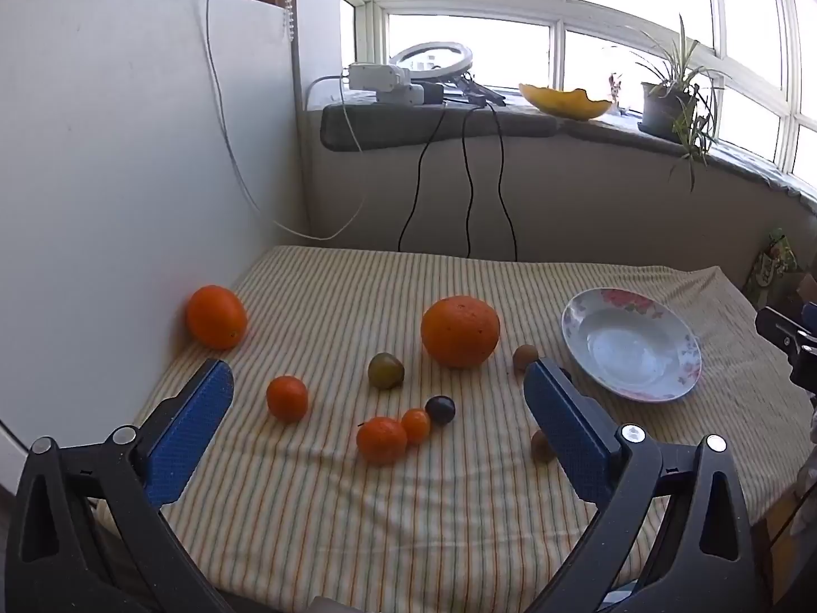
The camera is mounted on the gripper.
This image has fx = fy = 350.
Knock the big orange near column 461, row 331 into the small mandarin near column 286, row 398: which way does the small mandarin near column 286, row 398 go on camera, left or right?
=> Left.
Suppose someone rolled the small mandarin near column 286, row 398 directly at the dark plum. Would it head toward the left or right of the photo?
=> Right.
